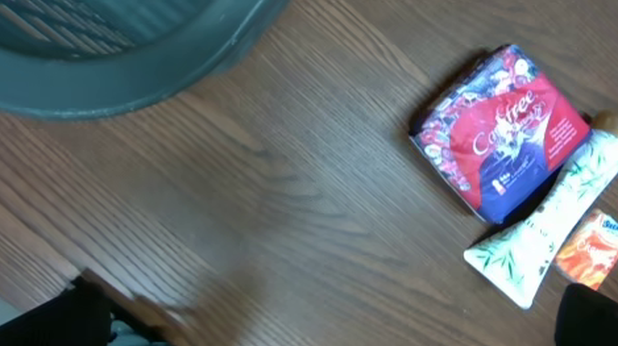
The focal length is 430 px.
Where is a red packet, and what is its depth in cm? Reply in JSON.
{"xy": [592, 251], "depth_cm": 42.6}
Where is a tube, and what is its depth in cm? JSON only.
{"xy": [513, 255], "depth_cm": 40.4}
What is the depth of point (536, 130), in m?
0.39
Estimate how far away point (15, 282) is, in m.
0.39
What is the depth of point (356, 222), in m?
0.43
